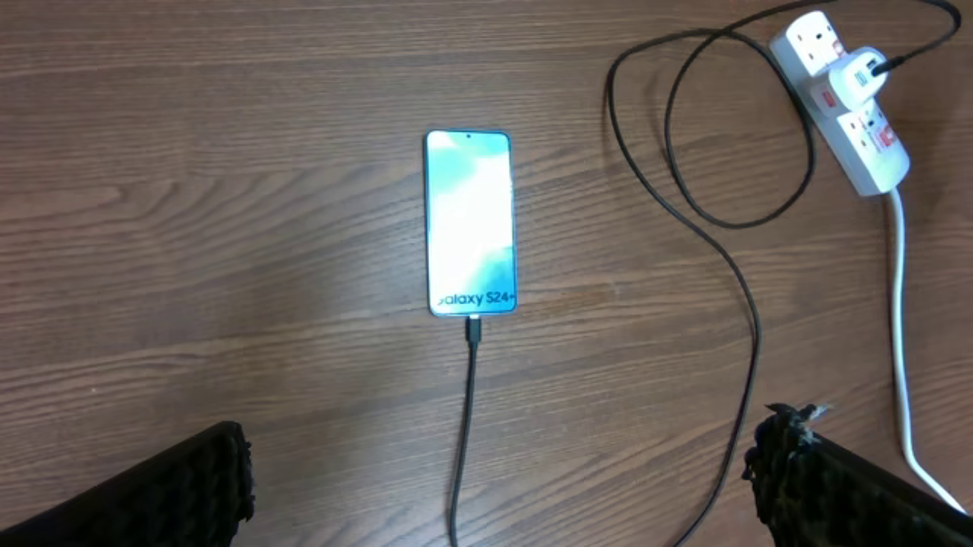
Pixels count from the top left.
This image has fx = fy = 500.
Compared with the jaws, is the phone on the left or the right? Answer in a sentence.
With the gripper as reference, the phone sits to the left.

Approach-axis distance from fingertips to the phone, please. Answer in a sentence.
The forward distance from the fingertips along the approach axis to the phone is 32.1 cm.

